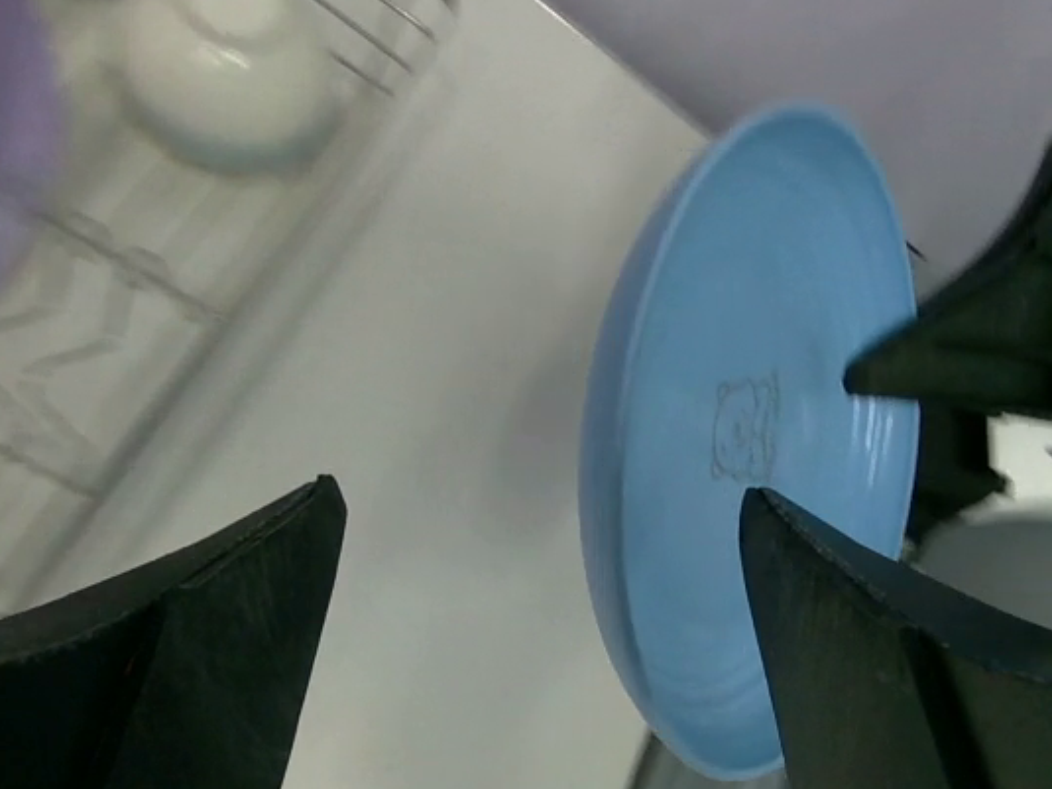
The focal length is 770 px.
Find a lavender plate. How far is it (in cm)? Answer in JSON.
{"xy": [2, 99], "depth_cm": 34.5}
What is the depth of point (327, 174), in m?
0.48
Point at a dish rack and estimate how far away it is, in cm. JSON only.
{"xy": [154, 246], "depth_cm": 42.0}
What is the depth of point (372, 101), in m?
0.51
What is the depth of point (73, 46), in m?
0.43
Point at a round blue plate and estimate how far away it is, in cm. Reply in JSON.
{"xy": [765, 270], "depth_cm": 24.6}
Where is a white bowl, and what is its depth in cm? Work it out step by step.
Location: (225, 60)
Opposite edges: (119, 69), (331, 58)
Apparent size = √((331 − 119)² + (69 − 58)²) = 212 px
Physical size ≈ 10.8 cm
Depth = focal length × physical size ÷ apparent size = 770 × 10.8 ÷ 212 = 39.2 cm
